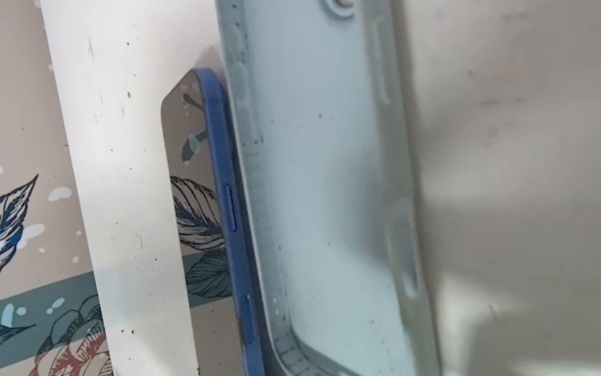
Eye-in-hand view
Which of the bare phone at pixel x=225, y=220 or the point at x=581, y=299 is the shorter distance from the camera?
Going with the point at x=581, y=299.

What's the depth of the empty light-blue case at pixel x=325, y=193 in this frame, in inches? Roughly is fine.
Around 5in.

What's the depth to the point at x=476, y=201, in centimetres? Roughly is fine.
About 9cm from the camera.

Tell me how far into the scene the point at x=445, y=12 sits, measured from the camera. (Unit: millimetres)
Roughly 85mm.

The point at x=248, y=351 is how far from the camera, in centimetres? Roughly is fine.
It's roughly 18cm from the lens.

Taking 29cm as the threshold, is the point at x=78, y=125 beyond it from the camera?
yep

